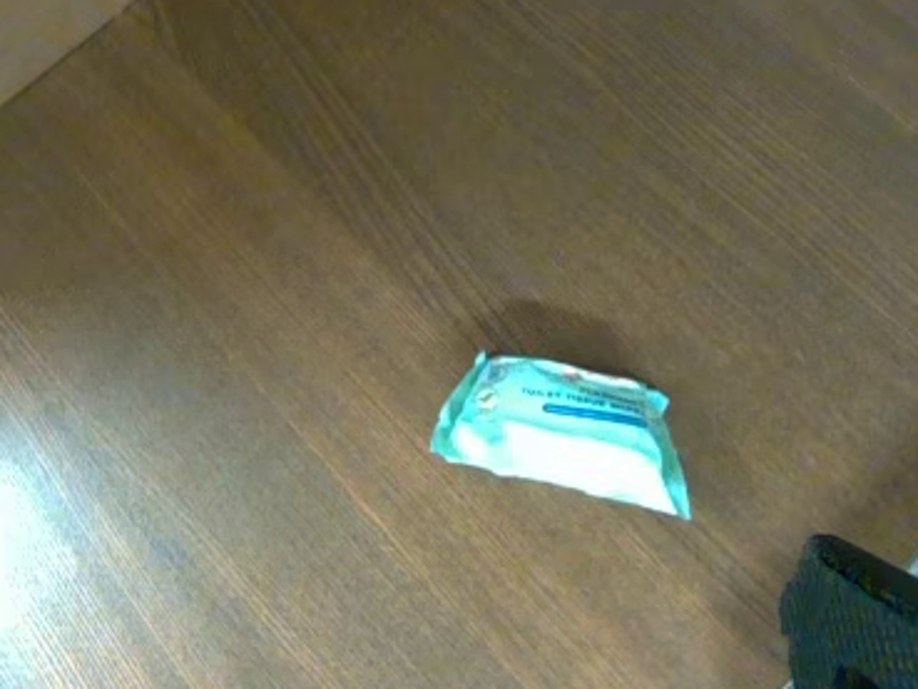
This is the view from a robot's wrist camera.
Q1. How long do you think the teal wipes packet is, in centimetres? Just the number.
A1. 11.2

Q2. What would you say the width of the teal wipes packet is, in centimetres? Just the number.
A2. 5.7

